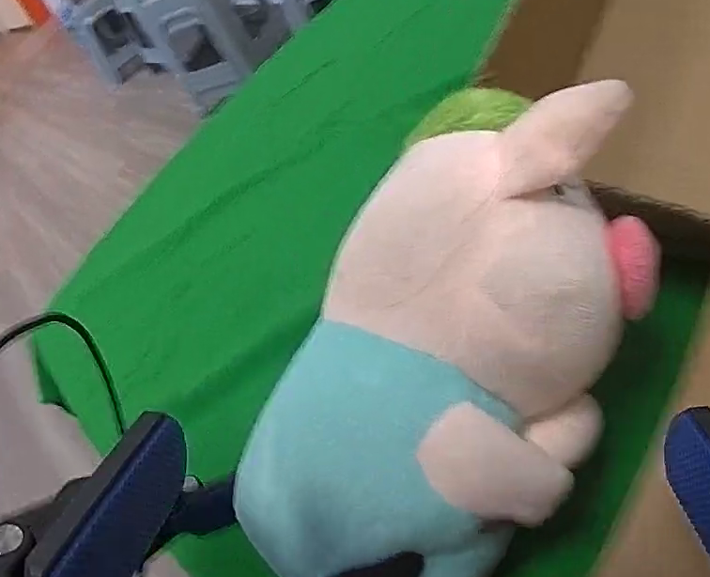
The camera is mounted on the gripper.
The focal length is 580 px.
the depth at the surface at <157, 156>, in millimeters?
2178 millimeters.
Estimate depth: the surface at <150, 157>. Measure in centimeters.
218.9 centimeters.
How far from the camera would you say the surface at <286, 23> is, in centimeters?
199.9 centimeters.
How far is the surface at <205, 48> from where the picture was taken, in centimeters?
217.5 centimeters.
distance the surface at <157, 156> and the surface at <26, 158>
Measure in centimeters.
139.7 centimeters.
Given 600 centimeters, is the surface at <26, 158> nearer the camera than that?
Yes.
